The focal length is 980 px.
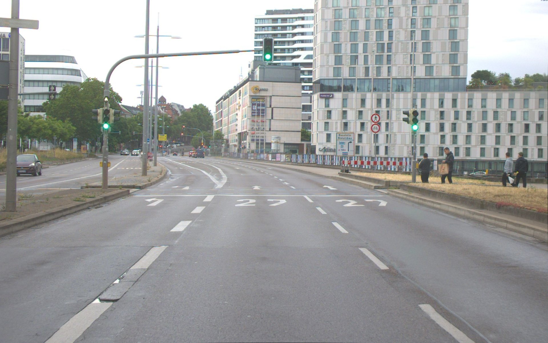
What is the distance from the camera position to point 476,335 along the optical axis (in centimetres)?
850

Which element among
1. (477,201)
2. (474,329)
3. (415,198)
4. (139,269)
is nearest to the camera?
(474,329)

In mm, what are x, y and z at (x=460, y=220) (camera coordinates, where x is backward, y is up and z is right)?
(-22774, -1218, 4386)

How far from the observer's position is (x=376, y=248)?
16223 mm

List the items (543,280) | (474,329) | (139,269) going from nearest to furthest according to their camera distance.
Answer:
1. (474,329)
2. (543,280)
3. (139,269)

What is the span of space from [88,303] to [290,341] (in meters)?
2.88

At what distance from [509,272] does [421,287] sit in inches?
76.7

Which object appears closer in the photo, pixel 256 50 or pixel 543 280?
pixel 543 280

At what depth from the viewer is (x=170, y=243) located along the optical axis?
17.1 meters

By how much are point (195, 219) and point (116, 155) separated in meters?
17.0

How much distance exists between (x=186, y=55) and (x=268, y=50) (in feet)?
10.8

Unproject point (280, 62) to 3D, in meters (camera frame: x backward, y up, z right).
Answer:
(-38.89, 4.15, 0.35)

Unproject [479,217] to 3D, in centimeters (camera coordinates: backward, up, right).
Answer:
(-2291, -116, 487)

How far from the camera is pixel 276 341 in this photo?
821 centimetres

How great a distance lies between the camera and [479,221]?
22.8 metres

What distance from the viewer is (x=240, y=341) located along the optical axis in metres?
8.24

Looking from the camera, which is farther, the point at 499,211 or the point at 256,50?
the point at 256,50

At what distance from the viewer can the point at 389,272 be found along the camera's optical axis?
13.2 meters

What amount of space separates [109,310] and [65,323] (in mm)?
807

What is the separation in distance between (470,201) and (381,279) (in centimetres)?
1449

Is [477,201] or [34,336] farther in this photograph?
[477,201]

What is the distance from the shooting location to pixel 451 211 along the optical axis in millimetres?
26279

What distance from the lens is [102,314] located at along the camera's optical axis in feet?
31.6
